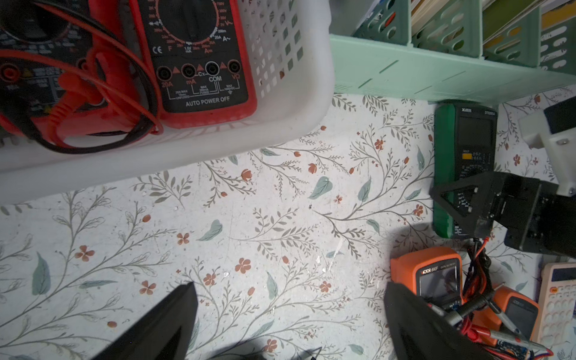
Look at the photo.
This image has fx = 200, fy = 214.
How far into the scene is the red-cased black-faced multimeter @ x=190, y=34, counting from the camera?
166 millimeters.
The gripper should point straight at the red-cased black-faced multimeter @ x=190, y=34. How far must it move in each in-plane direction?
Left: 79 millimeters, up: 113 millimeters.
